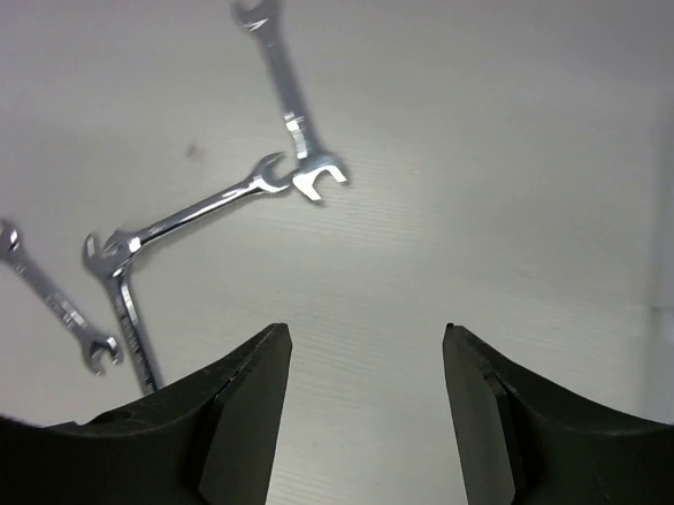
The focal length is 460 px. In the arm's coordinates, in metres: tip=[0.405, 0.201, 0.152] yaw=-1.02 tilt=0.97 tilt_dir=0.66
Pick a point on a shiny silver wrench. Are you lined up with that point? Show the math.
Shiny silver wrench: pixel (108, 261)
Spot straight below the gripper: (403, 326)
Error right in the image ≈ -0.215 m
Error up in the image ≈ 0.049 m
Image right, in the arm's axes = (cos(yaw), sin(yaw)) = (cos(-1.02), sin(-1.02)) = (0.523, -0.852)
Image up, in the arm's axes = (-sin(yaw), cos(yaw)) = (0.852, 0.523)
Move = error right × image right + error up × image up = -0.215 × (0.523, -0.852) + 0.049 × (0.852, 0.523) = (-0.071, 0.209) m
Target = tip + move = (0.405, 0.201) + (-0.071, 0.209) = (0.334, 0.410) m
Distance to move = √((-0.071)² + 0.209²) = 0.221 m
Lined up (within 0.02 m)? 0.221 ≥ 0.02, so no
